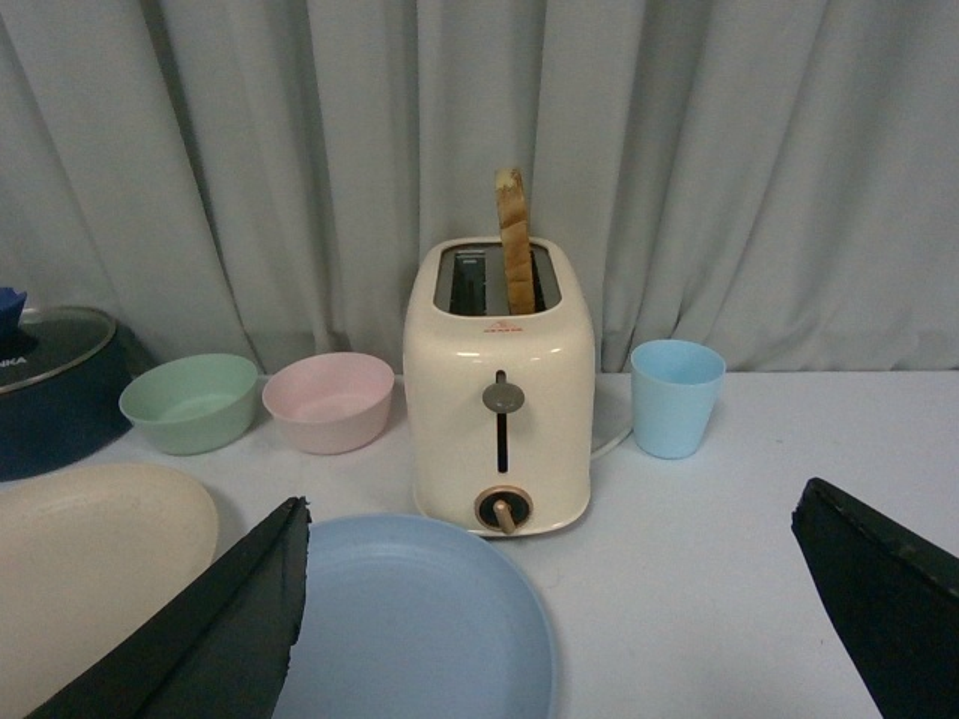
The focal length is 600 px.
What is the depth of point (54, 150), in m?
0.49
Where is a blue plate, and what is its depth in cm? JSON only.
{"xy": [424, 625], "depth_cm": 36.6}
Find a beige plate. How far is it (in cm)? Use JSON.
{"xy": [105, 542], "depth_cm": 42.5}
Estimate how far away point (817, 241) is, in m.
0.53
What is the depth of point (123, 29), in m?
0.43
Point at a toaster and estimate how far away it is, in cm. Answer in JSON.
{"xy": [501, 382], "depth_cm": 34.5}
